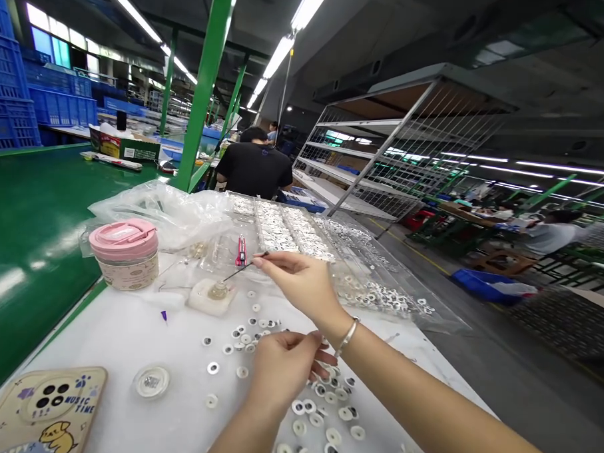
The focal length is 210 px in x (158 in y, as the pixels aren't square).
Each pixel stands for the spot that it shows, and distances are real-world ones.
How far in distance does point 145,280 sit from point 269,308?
222 millimetres

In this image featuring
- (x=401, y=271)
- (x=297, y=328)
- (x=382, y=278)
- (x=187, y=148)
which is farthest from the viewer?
(x=401, y=271)

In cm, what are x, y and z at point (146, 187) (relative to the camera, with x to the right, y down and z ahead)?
(-34.2, -11.8, 39.7)

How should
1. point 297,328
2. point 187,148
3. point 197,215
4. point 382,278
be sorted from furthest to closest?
1. point 382,278
2. point 187,148
3. point 197,215
4. point 297,328

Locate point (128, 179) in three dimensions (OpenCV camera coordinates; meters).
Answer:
(-0.896, -0.333, 0.905)

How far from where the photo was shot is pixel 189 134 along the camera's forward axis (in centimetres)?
54.8

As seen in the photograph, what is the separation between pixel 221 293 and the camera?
1.019 ft

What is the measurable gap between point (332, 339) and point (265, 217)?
0.480 metres

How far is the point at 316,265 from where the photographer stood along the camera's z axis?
10.10 inches

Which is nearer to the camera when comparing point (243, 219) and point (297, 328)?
point (297, 328)

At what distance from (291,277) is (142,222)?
0.766 feet

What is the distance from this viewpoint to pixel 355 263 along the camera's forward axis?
0.687 m

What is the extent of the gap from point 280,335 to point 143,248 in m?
0.234

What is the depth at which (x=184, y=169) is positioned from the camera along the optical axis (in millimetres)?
615

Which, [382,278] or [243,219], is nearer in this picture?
[243,219]

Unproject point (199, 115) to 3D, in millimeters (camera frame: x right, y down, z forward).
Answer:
(-278, -408, 529)

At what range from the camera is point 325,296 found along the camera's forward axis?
24.1cm

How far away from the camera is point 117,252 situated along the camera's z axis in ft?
0.705

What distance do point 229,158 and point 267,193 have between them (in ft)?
1.175

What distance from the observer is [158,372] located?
0.660 feet

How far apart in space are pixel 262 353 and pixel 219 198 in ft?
1.335

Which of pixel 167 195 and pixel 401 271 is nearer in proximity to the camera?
pixel 167 195

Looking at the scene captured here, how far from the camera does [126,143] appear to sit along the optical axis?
2.663ft
